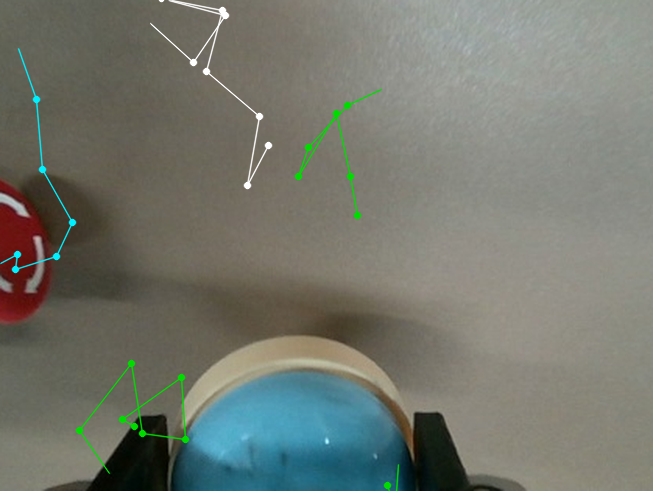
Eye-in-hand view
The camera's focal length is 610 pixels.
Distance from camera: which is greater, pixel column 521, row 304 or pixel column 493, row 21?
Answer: Pixel column 521, row 304.
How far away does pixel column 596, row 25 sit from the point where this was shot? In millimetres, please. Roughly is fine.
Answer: 157 mm.
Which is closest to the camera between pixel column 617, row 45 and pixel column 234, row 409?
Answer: Pixel column 234, row 409.
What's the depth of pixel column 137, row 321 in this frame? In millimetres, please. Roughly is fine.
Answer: 180 mm.
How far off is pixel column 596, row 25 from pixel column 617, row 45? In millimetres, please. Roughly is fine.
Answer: 8 mm.
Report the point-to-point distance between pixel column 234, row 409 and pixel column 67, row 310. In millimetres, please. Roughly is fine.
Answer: 71 mm.
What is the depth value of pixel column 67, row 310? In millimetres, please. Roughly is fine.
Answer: 178 mm.
